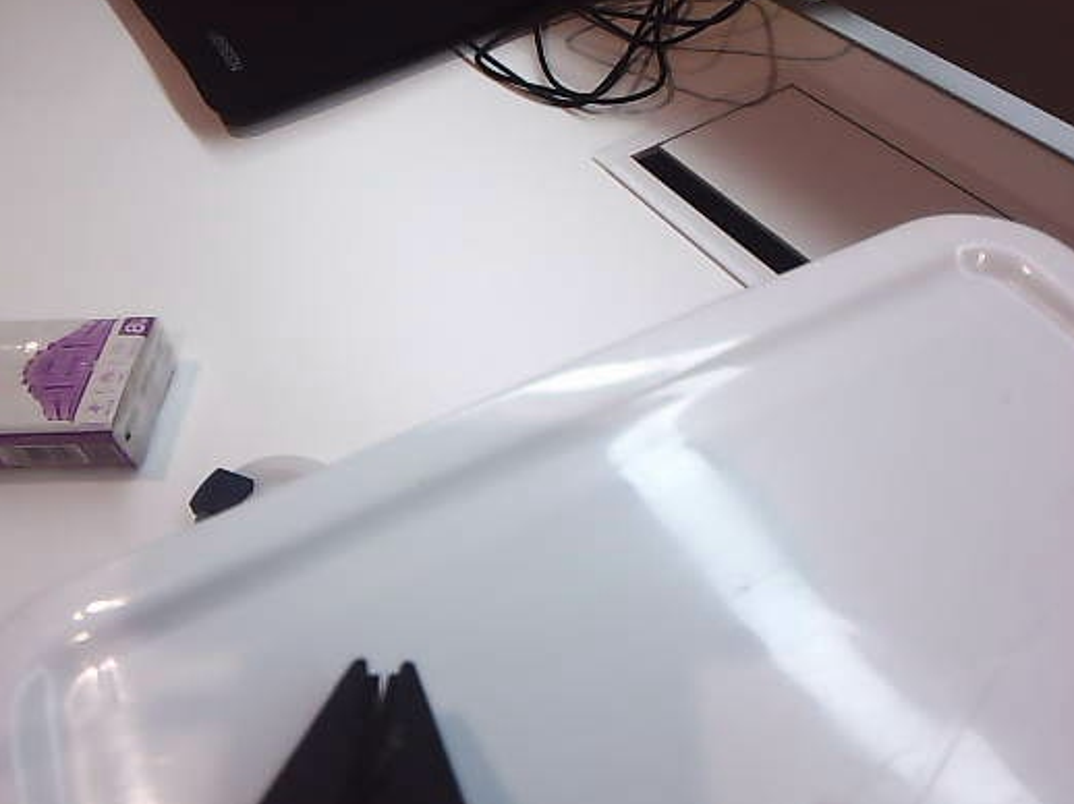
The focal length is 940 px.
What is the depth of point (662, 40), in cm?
50.2
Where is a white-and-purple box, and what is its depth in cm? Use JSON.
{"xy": [27, 394], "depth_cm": 33.1}
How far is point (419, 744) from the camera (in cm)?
8.4
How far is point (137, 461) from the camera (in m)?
0.338
